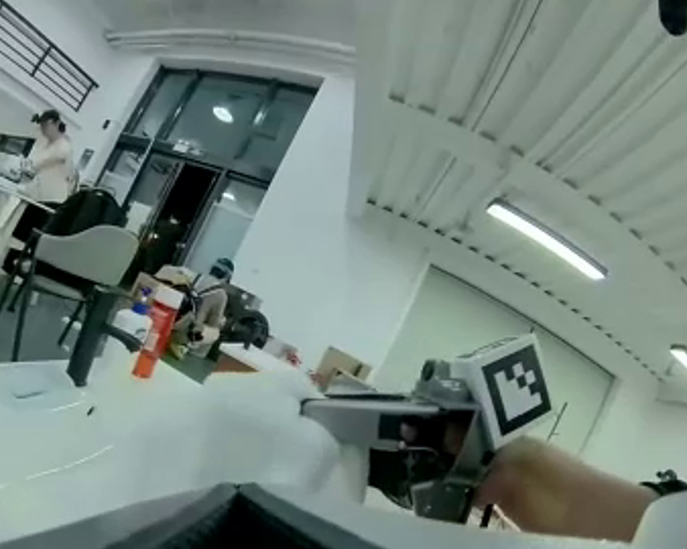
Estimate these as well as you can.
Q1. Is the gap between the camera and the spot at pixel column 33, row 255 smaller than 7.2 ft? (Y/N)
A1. Y

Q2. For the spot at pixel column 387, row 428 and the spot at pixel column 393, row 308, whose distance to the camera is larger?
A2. the spot at pixel column 393, row 308

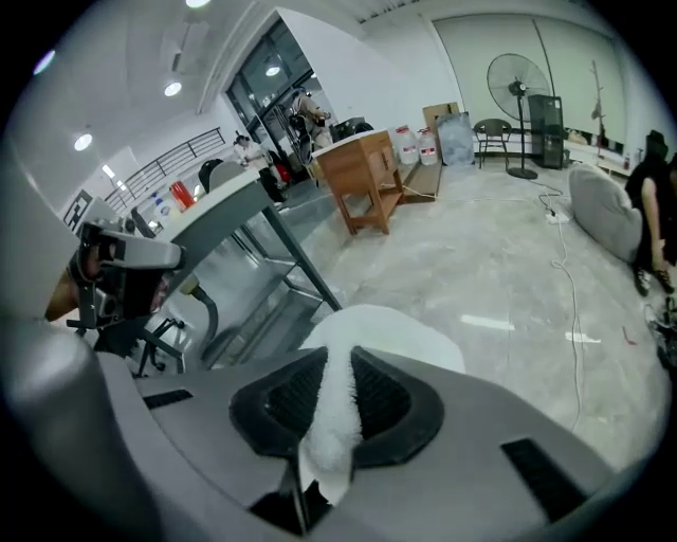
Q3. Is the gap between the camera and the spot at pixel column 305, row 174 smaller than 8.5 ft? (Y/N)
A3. N

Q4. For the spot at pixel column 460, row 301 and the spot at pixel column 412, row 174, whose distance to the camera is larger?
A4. the spot at pixel column 412, row 174

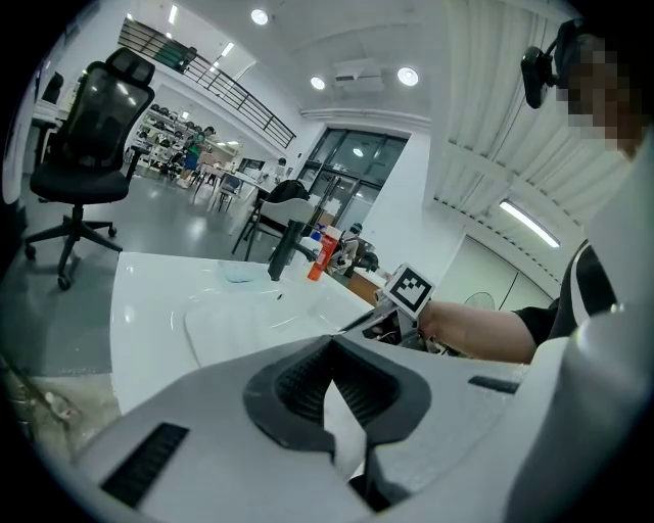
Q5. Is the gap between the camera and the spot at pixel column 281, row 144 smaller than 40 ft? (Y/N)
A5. Y

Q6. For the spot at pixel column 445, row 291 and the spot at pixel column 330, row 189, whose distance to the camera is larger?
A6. the spot at pixel column 330, row 189

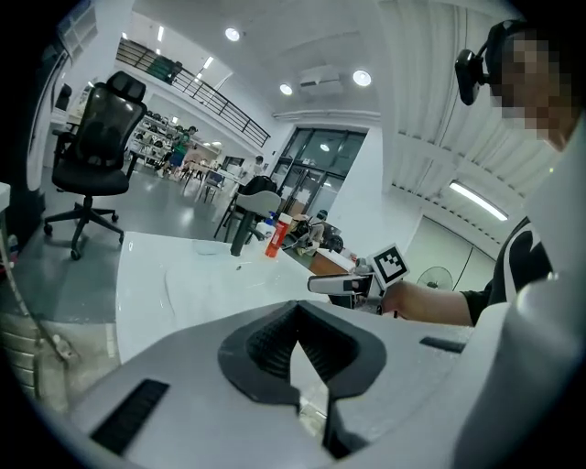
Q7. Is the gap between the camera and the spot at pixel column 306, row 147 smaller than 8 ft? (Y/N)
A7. N

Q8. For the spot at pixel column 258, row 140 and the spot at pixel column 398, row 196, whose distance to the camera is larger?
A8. the spot at pixel column 258, row 140

